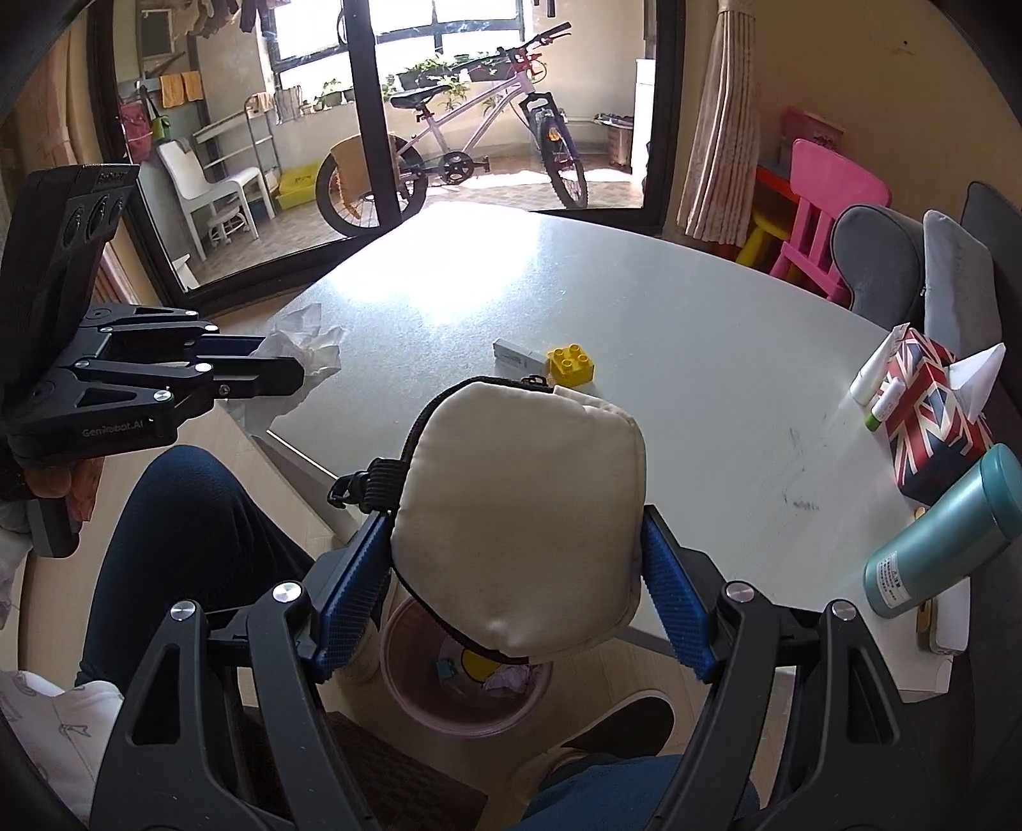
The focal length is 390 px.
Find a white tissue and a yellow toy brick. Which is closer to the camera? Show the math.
White tissue: at (296, 335), depth ~ 16.5 cm
Yellow toy brick: at (573, 367), depth ~ 33.6 cm
Compare the depths: 16.5 < 33.6
Closer: white tissue
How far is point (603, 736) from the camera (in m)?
0.430
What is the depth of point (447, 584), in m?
0.100
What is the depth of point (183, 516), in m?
0.221
